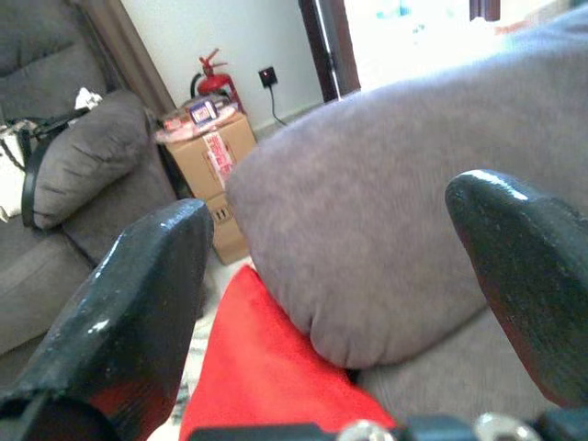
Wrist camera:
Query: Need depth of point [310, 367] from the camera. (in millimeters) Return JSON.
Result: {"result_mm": 324}
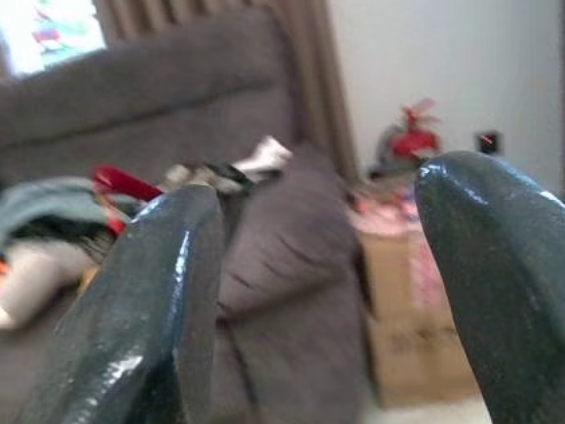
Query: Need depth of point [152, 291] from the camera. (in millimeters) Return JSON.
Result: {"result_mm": 62}
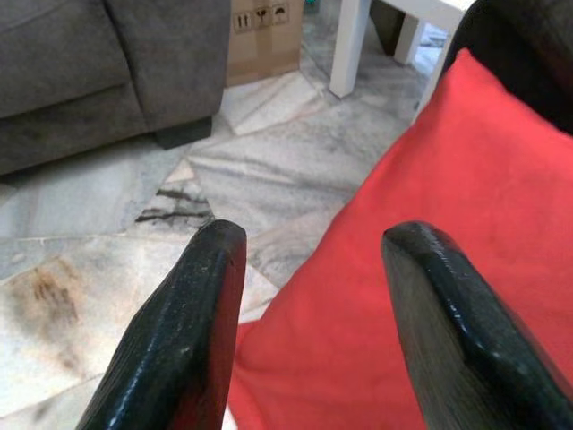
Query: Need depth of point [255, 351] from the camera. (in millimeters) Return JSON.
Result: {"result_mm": 538}
